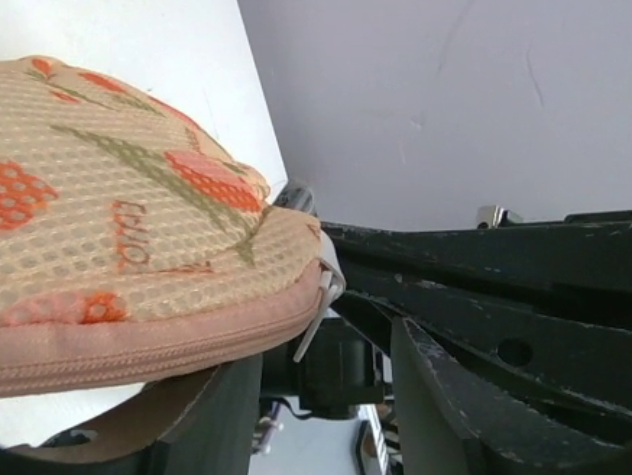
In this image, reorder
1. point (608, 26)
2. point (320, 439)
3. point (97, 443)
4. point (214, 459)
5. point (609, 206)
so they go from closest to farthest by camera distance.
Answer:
point (97, 443)
point (214, 459)
point (608, 26)
point (609, 206)
point (320, 439)

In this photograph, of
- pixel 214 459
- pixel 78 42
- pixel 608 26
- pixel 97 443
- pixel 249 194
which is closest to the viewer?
pixel 97 443

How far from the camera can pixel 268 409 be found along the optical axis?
0.605m

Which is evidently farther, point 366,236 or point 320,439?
point 320,439

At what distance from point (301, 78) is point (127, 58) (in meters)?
0.313

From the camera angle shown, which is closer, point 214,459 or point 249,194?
point 214,459

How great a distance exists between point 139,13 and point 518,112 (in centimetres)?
43.9

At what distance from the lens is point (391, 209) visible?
2.575ft

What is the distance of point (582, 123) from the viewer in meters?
0.660

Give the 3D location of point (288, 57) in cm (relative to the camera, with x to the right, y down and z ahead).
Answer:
(-3.3, -22.2, 71.2)

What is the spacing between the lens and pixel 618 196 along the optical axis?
2.271 feet

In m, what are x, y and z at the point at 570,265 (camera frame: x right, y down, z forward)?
(0.071, 0.008, 0.156)

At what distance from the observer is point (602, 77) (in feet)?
2.069

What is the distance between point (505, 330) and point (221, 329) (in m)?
0.086

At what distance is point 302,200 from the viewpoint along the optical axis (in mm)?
786

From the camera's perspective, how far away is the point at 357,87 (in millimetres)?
713

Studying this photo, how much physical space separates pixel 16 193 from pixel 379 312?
0.115 metres

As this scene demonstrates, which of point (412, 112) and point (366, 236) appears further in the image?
point (412, 112)

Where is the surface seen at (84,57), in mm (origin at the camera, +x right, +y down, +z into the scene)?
(-158, -123, 396)

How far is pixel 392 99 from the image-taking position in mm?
709

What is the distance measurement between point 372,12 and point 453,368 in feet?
2.069

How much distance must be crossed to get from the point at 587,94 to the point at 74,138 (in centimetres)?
64.6

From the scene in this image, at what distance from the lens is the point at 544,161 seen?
69.5 cm
